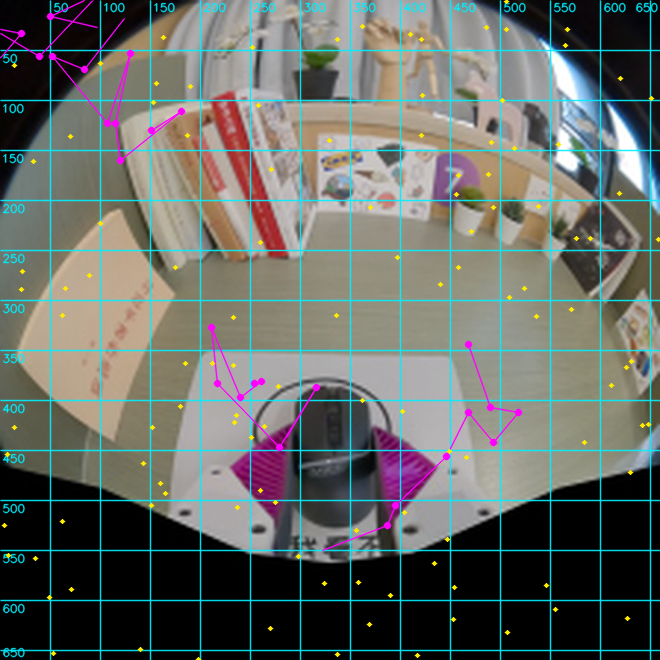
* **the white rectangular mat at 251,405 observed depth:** 8.3 inches
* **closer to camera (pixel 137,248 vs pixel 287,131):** pixel 137,248
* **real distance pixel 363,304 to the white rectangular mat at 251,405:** 6.3 inches
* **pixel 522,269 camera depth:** 14.0 inches
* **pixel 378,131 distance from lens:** 12.8 inches
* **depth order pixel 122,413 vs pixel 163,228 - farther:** pixel 163,228
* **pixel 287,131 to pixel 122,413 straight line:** 16.7 inches
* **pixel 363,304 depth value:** 11.3 inches
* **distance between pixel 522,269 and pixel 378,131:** 13.6 inches
